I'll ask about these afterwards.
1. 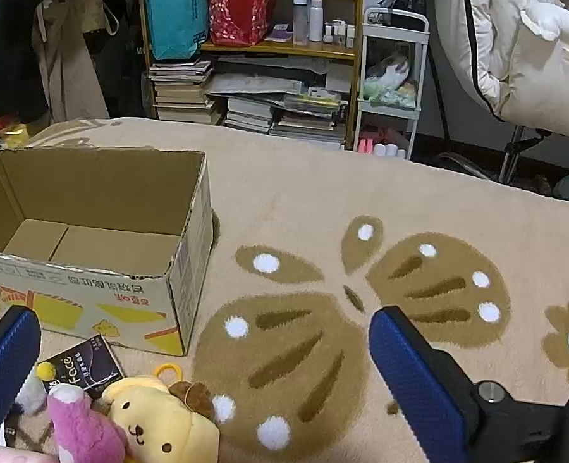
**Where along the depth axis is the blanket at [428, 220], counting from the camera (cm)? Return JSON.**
{"result_cm": 46.8}

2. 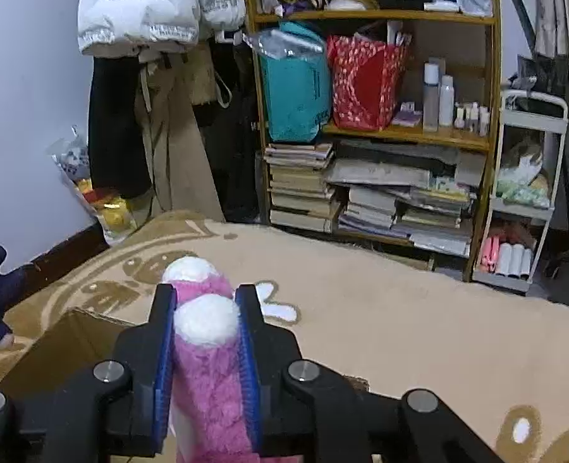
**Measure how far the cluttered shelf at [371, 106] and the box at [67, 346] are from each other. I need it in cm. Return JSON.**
{"result_cm": 93.7}

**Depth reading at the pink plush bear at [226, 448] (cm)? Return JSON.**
{"result_cm": 10.4}

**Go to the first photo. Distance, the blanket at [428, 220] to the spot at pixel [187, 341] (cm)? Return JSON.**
{"result_cm": 32.2}

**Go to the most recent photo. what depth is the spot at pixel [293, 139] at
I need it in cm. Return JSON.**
{"result_cm": 109.5}

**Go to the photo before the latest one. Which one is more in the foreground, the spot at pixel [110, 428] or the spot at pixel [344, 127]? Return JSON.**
{"result": "spot at pixel [110, 428]"}

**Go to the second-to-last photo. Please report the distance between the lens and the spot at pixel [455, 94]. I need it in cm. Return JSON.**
{"result_cm": 128.3}

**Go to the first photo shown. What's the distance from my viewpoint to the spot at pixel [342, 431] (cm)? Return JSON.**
{"result_cm": 27.2}

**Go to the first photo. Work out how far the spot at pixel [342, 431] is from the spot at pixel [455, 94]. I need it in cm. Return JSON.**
{"result_cm": 133.5}

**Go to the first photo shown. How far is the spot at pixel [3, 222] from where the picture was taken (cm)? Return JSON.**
{"result_cm": 35.3}

